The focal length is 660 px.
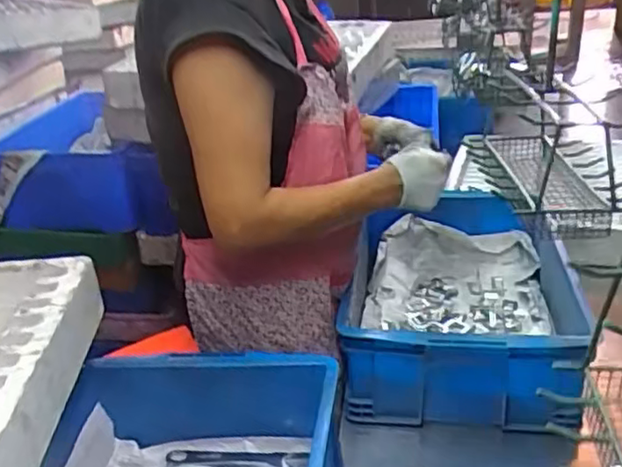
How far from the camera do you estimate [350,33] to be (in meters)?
1.627

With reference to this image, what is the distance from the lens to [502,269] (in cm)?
129.6

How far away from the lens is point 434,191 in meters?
0.911

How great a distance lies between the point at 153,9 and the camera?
755mm

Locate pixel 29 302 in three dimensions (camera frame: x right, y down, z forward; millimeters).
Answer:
(-319, 78, 751)

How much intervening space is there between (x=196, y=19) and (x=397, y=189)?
0.342 metres

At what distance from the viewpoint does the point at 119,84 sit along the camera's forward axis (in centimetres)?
135.6

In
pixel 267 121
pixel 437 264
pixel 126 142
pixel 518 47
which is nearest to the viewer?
pixel 267 121

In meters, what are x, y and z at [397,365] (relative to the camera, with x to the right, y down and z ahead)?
(0.121, 0.186, 0.931)

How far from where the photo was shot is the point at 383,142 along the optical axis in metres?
1.031

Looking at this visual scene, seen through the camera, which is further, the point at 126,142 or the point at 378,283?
the point at 126,142

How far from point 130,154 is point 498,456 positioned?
0.978 meters

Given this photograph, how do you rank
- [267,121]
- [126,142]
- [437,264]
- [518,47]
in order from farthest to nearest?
[518,47]
[126,142]
[437,264]
[267,121]

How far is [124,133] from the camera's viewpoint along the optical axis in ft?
4.682

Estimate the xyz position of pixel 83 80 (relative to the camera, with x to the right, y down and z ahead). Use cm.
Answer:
(-80.4, -54.3, 234.7)

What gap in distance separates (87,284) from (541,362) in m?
0.594

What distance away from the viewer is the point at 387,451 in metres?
0.933

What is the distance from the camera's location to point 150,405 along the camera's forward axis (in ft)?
2.927

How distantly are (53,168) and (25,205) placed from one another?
4.69 inches

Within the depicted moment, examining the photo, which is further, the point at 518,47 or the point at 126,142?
the point at 518,47

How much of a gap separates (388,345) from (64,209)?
94.3cm

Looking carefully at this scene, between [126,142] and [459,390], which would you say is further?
[126,142]

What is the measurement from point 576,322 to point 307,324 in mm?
439
